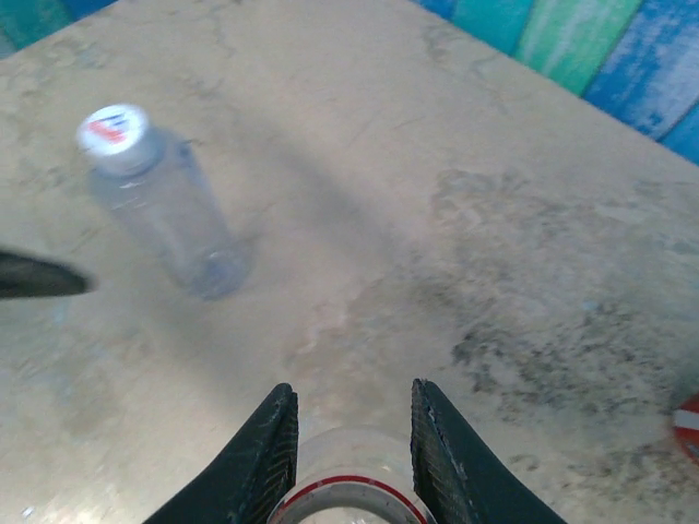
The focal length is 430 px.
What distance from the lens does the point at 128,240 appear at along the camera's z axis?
38.3cm

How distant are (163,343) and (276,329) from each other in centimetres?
9.1

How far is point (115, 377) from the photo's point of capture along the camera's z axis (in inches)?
12.96

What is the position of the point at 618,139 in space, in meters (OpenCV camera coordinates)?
(0.280, -0.125, 0.442)

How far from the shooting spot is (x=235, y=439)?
0.223 ft

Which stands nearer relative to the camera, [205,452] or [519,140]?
[205,452]

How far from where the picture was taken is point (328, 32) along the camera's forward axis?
512mm

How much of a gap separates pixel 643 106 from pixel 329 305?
0.39 metres

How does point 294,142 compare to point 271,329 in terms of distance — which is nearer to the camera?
point 271,329

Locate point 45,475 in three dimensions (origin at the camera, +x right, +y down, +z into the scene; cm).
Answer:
(-21.5, 15.2, 29.9)

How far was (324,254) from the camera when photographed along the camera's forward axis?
37.8cm

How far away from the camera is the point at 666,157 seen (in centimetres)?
43.1

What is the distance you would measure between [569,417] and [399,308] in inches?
5.96

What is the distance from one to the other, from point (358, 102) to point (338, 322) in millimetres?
248

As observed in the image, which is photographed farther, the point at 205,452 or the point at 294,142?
the point at 294,142

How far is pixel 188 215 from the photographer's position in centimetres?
25.5

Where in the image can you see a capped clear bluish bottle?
[164, 213]

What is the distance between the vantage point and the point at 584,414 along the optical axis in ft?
1.05
